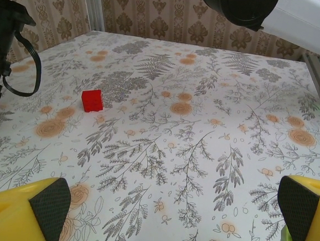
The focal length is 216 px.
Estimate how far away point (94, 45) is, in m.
0.65
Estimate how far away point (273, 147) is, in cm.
32.0
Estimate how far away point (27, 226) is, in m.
0.07
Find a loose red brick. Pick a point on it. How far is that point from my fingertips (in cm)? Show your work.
Where the fingertips would meet: at (173, 187), depth: about 9.4 cm
Loose red brick: at (92, 100), depth: about 36.9 cm
Forward = object depth - fingertip depth = 36.9 - 9.4 = 27.5 cm
Right of the fingertips: about -13.3 cm
Down from the fingertips: about -4.7 cm
Distance = sqrt(forward^2 + right^2 + down^2) = sqrt(27.5^2 + (-13.3)^2 + (-4.7)^2) = 30.9 cm
